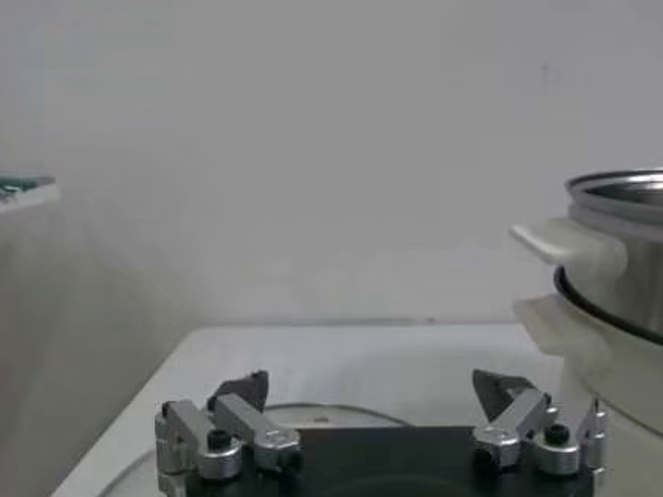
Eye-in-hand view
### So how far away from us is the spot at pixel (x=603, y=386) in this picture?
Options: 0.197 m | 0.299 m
0.299 m

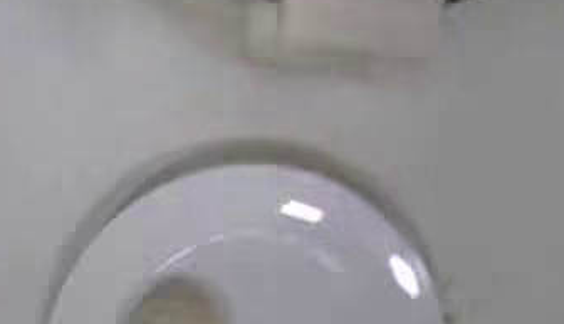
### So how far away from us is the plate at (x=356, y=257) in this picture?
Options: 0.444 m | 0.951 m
0.444 m

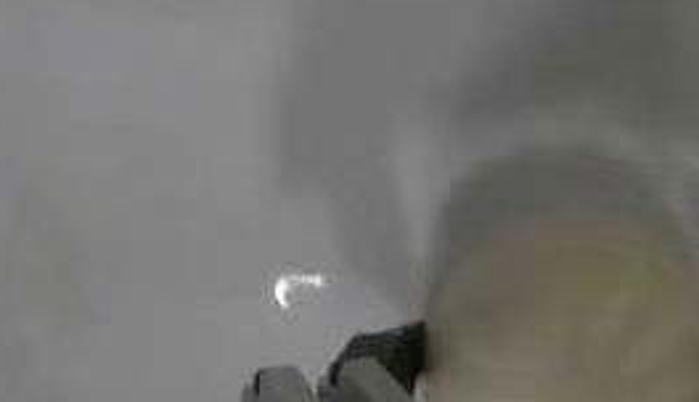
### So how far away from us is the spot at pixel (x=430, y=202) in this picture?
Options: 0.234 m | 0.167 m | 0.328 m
0.234 m

